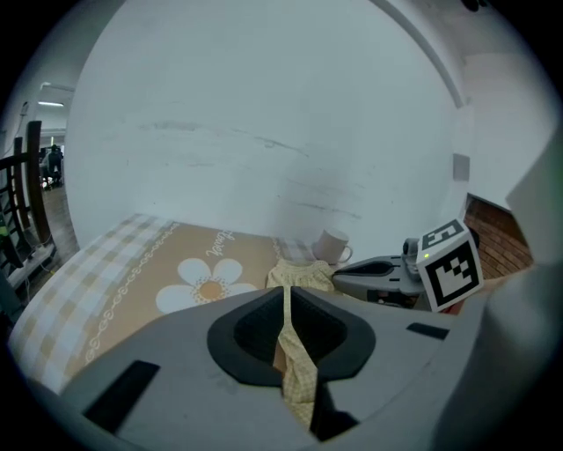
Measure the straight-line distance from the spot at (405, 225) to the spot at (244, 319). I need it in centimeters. Approx. 91.6 cm
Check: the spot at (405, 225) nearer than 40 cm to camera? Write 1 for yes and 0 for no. 0
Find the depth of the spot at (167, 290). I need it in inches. Approx. 6.6 in
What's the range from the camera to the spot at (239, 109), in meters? Approx. 0.276 m
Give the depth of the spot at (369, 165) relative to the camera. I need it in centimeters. Approx. 41.6 cm
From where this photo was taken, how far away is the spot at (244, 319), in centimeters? Approx. 6.1 cm
